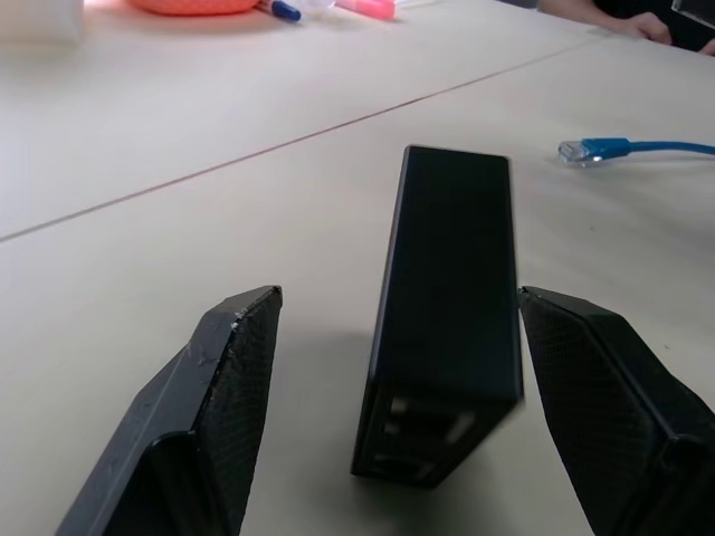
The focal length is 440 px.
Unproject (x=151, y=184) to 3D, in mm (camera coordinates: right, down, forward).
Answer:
(-93, -39, 198)

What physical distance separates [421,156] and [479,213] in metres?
0.022

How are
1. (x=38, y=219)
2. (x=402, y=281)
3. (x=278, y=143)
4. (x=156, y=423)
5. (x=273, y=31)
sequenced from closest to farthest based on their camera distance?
(x=156, y=423)
(x=402, y=281)
(x=38, y=219)
(x=278, y=143)
(x=273, y=31)

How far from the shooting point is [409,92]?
31.8 centimetres

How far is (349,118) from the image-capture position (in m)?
0.272

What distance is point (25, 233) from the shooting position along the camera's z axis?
166mm

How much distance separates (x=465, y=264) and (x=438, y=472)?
0.047m

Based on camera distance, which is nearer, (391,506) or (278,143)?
(391,506)

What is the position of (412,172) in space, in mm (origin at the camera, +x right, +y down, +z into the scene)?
(13, -23, 104)

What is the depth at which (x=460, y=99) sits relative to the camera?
320 millimetres

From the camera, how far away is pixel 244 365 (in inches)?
2.94

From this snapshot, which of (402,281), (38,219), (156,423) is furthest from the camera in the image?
(38,219)

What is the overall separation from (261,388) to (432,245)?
0.045 m

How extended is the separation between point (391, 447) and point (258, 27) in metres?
0.411

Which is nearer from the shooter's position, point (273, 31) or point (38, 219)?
point (38, 219)

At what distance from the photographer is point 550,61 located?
1.429 feet

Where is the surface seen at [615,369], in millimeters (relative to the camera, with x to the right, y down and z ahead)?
(39, 15, 66)

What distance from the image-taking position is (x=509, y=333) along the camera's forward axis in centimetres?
7.8

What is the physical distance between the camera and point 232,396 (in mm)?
69

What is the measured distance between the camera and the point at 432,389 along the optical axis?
0.073 metres

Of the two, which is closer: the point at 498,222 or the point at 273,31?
the point at 498,222

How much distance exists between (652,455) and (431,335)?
36mm

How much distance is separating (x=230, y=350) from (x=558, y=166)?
247 mm
